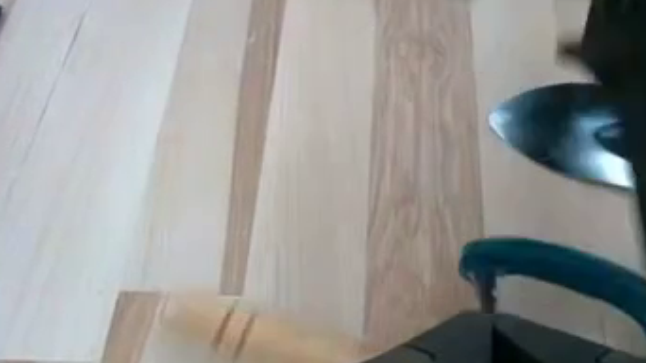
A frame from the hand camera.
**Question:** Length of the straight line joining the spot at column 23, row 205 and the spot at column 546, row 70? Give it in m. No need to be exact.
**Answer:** 0.23

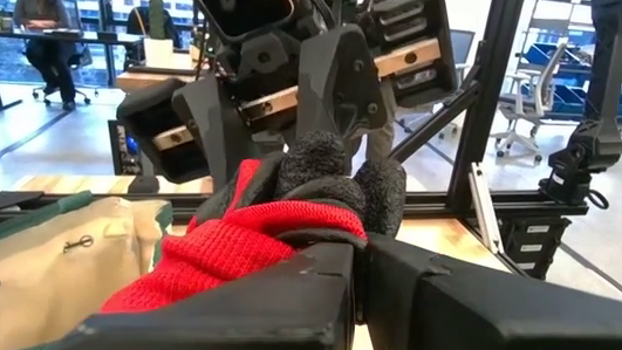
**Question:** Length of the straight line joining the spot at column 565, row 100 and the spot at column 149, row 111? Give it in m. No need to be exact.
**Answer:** 4.64

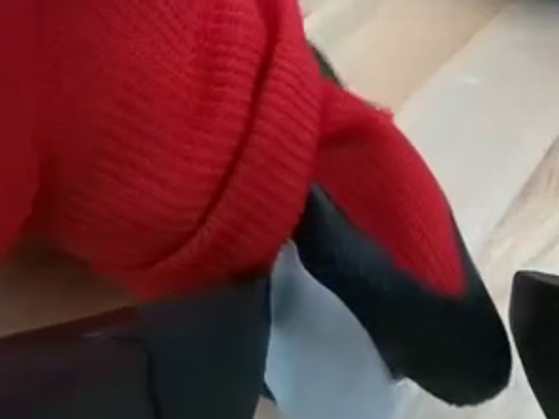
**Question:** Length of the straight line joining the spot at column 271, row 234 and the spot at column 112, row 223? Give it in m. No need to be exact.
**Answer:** 0.02

